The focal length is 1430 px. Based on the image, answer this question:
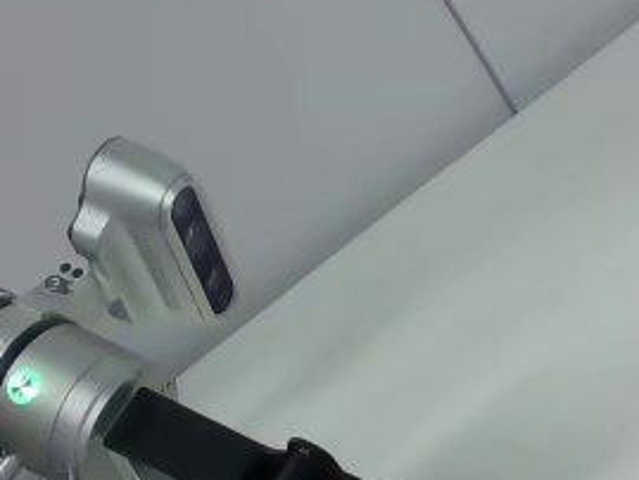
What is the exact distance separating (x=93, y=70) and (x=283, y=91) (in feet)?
0.382

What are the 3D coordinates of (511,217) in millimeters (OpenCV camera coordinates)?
(104, -12, 779)

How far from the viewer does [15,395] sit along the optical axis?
1.681ft

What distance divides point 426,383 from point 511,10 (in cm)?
32.3

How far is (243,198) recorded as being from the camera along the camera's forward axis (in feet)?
2.905

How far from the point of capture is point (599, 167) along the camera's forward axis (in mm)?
765

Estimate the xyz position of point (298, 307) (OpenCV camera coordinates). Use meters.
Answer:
(-0.013, 0.040, 0.850)

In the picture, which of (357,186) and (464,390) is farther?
(357,186)

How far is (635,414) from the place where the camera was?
1.841 ft

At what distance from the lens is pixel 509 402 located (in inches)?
24.55

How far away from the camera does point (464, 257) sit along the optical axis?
2.530ft

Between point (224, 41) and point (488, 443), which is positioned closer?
point (488, 443)

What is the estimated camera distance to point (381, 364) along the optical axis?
0.726 meters

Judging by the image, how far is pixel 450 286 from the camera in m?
0.753

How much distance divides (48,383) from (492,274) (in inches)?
11.55

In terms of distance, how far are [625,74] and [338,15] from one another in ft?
0.576

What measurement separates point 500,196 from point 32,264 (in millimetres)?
278

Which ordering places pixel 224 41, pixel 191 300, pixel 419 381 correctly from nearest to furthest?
1. pixel 191 300
2. pixel 419 381
3. pixel 224 41

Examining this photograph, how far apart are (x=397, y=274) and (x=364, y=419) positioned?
0.137 metres

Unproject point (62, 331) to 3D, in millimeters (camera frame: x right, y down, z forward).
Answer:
(-95, 34, 529)

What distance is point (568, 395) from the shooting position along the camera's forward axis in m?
0.601

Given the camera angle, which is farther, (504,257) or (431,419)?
(504,257)

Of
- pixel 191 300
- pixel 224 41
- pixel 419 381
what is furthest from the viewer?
pixel 224 41
